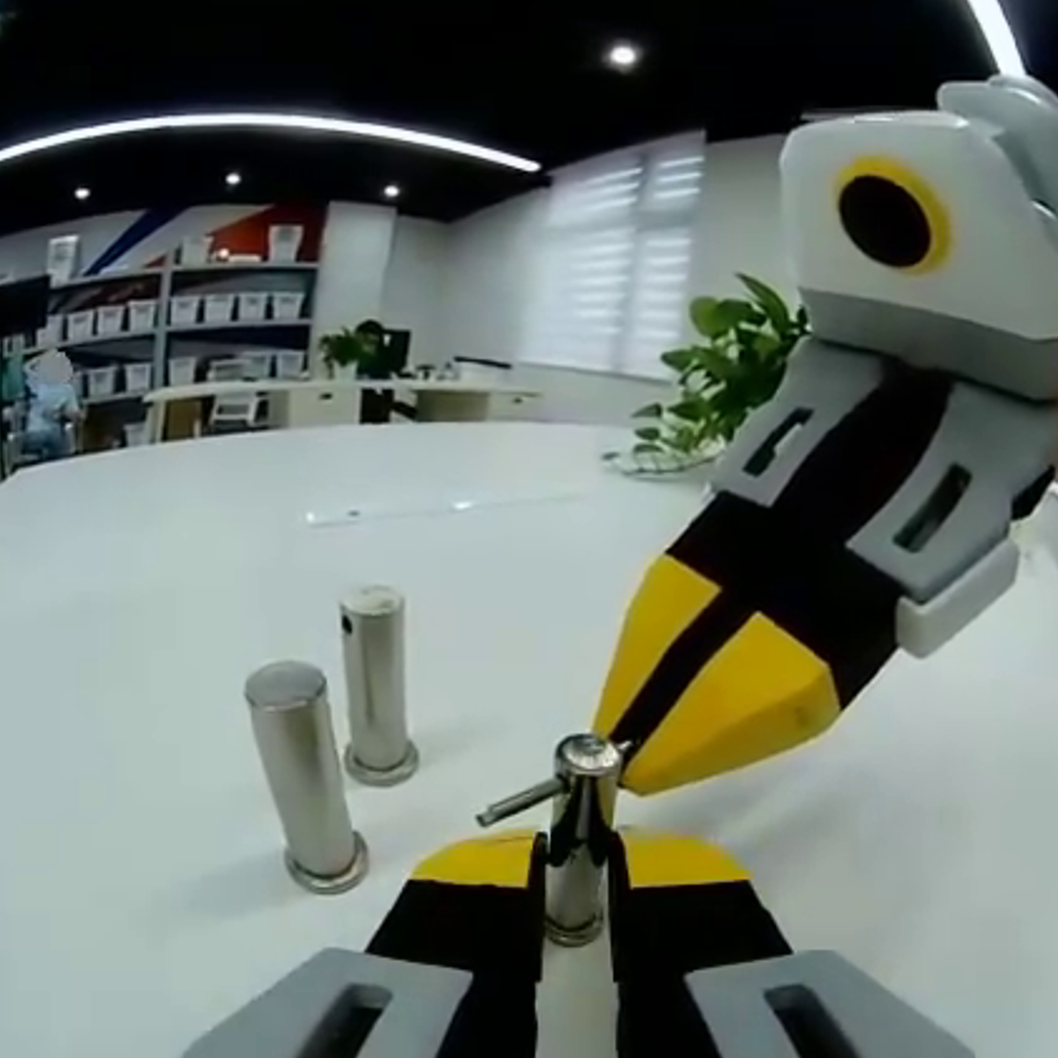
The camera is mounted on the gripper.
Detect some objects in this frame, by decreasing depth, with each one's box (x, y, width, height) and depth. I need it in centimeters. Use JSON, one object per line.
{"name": "white storage bin", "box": [236, 292, 33, 30], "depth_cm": 371.6}
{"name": "white storage bin", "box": [269, 224, 35, 37], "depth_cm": 366.0}
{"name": "white storage bin", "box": [168, 357, 31, 30], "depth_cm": 355.6}
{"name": "white storage bin", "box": [201, 294, 35, 30], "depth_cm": 351.4}
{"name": "white window blind", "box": [520, 133, 184, 244], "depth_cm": 320.5}
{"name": "green potted plant", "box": [317, 327, 60, 52], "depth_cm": 291.4}
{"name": "green potted plant", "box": [626, 274, 181, 198], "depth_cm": 73.2}

